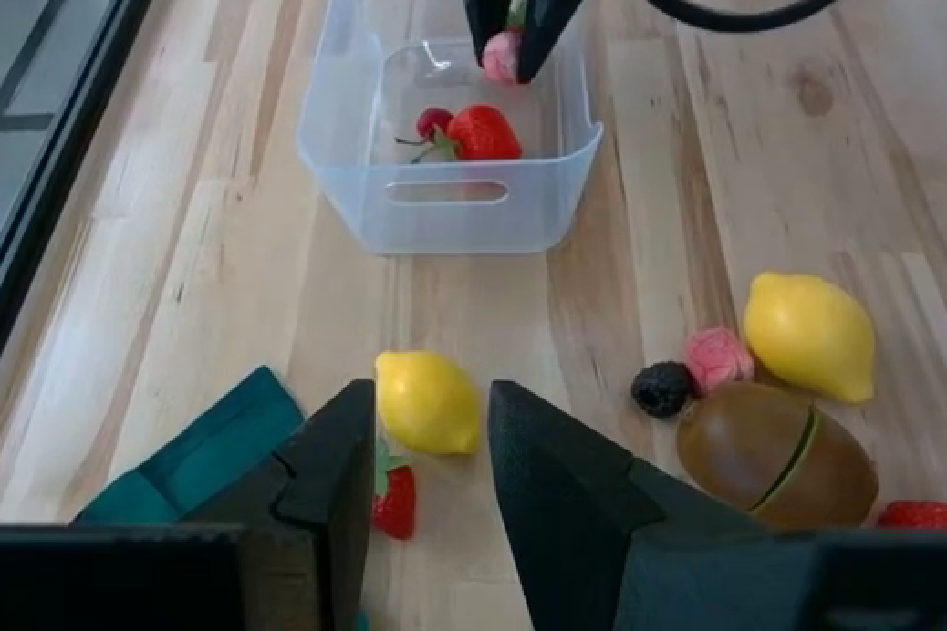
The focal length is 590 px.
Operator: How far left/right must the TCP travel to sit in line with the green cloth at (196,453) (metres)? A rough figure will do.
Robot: Left by 0.11 m
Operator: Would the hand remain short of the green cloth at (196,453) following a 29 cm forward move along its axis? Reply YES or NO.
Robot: NO
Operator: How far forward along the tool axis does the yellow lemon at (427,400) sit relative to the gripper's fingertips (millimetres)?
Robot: 134 mm
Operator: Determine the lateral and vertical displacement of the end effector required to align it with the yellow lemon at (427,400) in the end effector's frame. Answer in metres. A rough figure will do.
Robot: Right by 0.01 m and down by 0.07 m
